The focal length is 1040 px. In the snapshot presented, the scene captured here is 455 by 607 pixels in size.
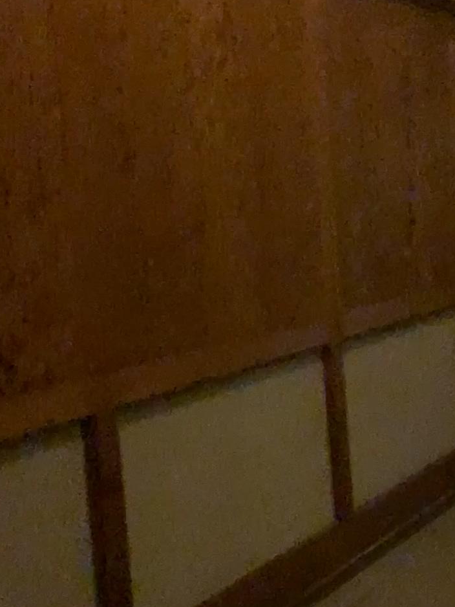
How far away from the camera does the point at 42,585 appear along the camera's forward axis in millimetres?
2655

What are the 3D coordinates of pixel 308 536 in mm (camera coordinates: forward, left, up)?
(3703, -290, -829)

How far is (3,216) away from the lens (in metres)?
2.50

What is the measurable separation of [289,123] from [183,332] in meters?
0.92

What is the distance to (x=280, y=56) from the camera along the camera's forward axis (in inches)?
139

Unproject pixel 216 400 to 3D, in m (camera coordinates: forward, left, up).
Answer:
(3.25, 0.03, -0.30)

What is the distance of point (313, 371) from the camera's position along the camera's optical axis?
12.3 feet

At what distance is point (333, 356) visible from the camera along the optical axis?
3.84m

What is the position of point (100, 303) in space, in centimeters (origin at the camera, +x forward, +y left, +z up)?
(279, 34, 0)

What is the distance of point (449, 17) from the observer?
15.5 ft

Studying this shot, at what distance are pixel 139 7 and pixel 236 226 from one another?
0.75 metres

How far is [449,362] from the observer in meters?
4.70

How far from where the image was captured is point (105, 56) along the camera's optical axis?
110 inches

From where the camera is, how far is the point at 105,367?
2814 mm
